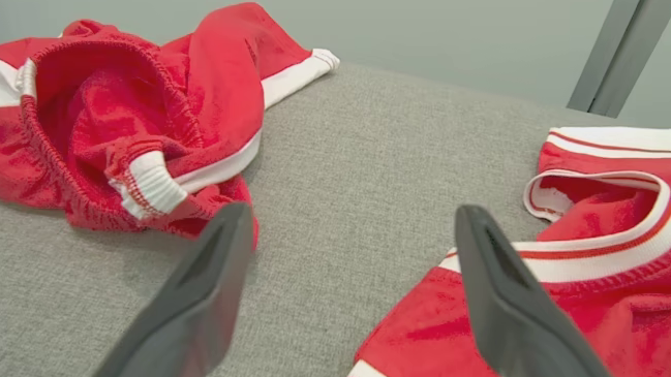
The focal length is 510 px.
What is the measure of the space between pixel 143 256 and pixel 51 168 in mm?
61

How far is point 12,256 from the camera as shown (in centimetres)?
23.2

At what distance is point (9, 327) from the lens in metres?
0.203

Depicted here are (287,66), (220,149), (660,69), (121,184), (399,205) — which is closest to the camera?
(121,184)

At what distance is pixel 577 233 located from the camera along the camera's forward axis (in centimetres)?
23.7

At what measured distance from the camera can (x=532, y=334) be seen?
74mm

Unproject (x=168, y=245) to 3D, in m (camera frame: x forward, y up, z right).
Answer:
(0.242, -0.027, -0.080)

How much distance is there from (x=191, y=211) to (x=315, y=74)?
24.1 cm

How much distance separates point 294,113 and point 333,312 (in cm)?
17.6

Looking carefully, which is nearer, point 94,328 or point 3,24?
point 94,328

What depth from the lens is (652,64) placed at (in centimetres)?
68.4

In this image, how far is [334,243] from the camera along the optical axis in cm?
25.5

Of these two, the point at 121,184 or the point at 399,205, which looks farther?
the point at 399,205

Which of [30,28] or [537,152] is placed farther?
[30,28]

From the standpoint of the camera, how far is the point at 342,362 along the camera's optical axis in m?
0.205

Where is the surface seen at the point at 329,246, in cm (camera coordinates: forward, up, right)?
(25.2, -2.9, -0.3)

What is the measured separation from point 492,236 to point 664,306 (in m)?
0.164

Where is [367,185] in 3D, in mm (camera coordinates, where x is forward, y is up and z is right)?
(295, 2, 19)

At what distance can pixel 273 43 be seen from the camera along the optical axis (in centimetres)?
41.3

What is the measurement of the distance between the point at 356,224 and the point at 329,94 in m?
0.154

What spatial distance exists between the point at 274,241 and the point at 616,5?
62.8cm

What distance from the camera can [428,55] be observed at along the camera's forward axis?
742 millimetres

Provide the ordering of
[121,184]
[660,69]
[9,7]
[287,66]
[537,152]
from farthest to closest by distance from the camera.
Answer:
1. [9,7]
2. [660,69]
3. [287,66]
4. [537,152]
5. [121,184]
